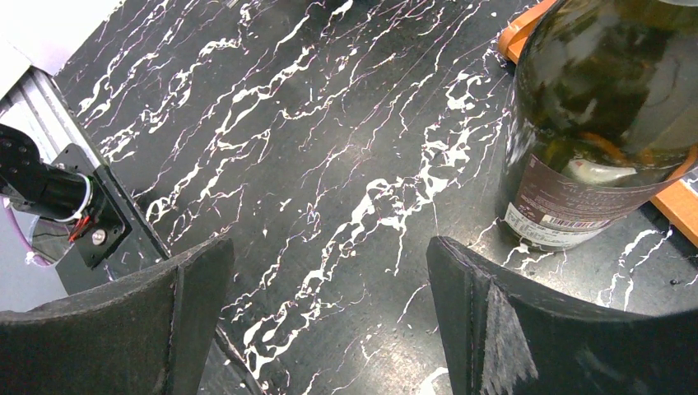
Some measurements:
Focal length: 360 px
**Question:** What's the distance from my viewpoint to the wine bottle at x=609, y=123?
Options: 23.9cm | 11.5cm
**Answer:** 11.5cm

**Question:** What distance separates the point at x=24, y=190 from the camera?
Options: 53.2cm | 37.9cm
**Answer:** 37.9cm

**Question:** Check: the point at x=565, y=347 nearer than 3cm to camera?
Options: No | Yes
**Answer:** No

